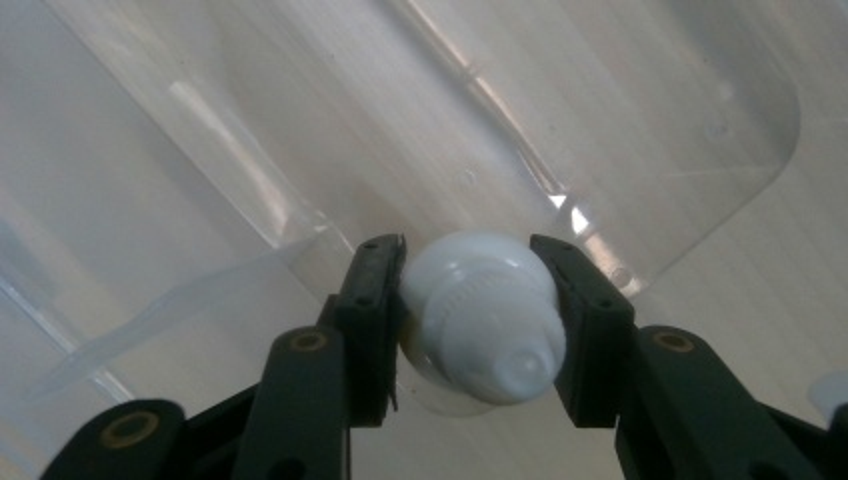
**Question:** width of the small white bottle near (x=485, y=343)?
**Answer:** 25 millimeters

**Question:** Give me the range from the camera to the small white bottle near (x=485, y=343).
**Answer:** 67 millimeters

